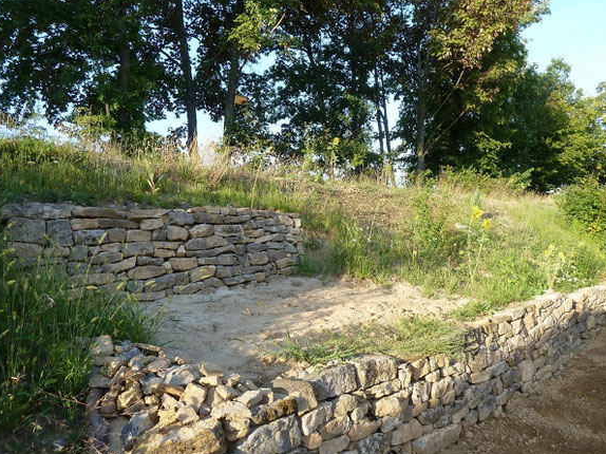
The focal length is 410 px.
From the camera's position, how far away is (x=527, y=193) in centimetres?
1496

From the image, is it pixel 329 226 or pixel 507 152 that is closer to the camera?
pixel 329 226

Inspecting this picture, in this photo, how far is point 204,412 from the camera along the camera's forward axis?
7.90 ft

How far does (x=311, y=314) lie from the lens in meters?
4.48

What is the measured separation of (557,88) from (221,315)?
31277 millimetres

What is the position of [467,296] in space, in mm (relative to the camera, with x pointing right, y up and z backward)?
(2244, -947, -5563)

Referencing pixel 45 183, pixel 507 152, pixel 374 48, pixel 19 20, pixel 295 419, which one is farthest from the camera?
pixel 507 152

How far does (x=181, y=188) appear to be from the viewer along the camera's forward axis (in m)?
6.02

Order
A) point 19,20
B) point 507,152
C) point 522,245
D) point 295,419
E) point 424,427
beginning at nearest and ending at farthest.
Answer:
point 295,419 → point 424,427 → point 522,245 → point 19,20 → point 507,152

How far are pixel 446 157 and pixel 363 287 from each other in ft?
45.1

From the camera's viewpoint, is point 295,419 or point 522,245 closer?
point 295,419

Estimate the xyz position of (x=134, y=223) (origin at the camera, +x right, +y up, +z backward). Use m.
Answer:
(-1.93, 0.04, -4.70)

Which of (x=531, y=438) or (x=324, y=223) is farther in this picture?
(x=324, y=223)

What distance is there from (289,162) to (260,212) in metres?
3.99

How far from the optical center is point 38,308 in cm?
281

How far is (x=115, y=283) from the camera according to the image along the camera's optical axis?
4.35 metres

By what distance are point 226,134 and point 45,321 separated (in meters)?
10.2

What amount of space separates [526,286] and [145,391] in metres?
5.52

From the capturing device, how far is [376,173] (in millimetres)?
11102

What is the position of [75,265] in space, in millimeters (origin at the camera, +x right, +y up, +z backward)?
(-2320, -395, -4171)

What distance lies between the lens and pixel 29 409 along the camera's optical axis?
2283mm

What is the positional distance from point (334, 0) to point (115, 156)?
36.6ft

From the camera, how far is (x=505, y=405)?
462cm
